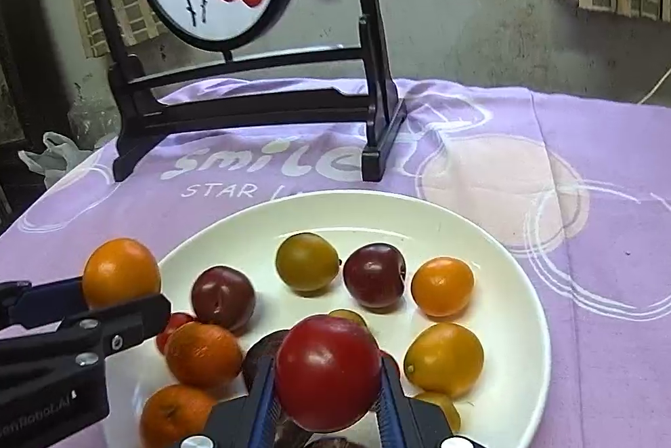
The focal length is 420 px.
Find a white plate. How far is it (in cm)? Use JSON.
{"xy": [504, 405], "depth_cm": 18.5}
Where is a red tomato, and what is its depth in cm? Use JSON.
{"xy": [327, 359], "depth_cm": 10.7}
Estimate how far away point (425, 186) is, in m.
0.36
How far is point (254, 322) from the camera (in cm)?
26.8
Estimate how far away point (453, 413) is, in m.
0.18
